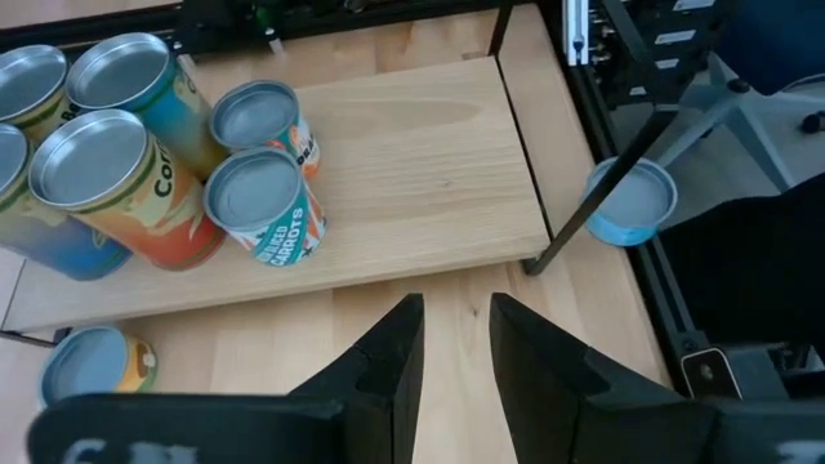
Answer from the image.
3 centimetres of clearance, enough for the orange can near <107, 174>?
No
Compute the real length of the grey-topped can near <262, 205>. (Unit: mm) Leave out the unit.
84
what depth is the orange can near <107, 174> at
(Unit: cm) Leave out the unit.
23.3
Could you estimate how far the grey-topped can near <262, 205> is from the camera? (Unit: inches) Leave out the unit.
10.5
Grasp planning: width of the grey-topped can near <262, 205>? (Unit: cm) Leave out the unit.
5.8
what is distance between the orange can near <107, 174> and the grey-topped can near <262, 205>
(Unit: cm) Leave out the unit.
8.4
